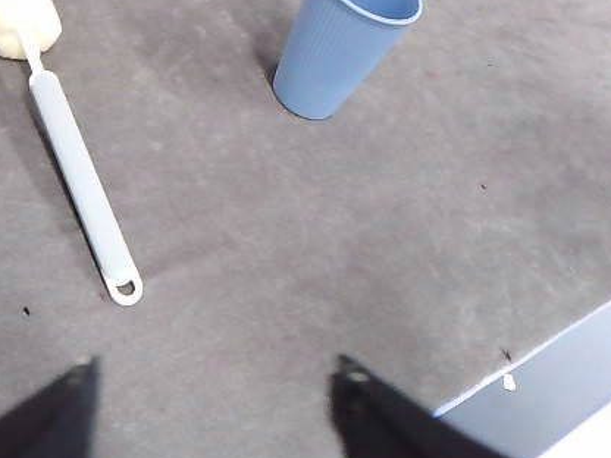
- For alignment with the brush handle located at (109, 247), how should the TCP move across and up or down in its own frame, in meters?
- 0.061 m to the left, 0.063 m down
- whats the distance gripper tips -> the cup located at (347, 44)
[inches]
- roughly 14.6 in
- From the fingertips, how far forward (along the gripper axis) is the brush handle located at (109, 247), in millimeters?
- roughly 241 mm
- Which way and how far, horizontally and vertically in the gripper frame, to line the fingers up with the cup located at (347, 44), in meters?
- 0.088 m to the right, 0.040 m up
